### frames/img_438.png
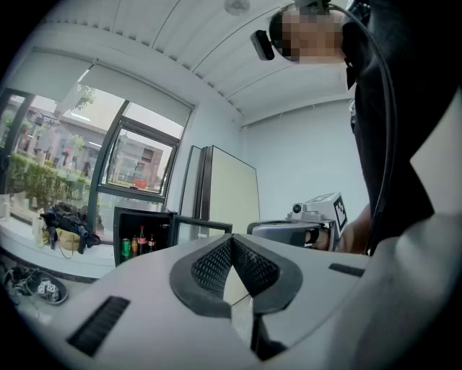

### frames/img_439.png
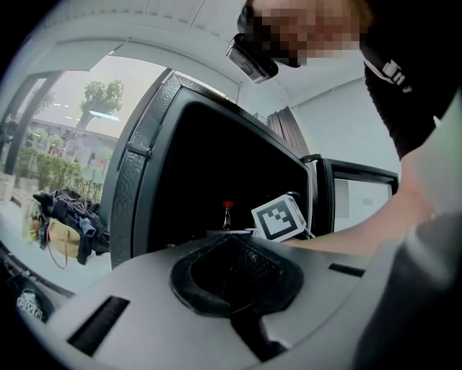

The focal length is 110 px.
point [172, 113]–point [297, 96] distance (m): 2.33
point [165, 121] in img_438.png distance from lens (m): 1.29
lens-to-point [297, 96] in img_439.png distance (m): 1.45
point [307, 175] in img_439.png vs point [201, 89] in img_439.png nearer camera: point [201, 89] in img_439.png
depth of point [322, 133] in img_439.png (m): 1.18
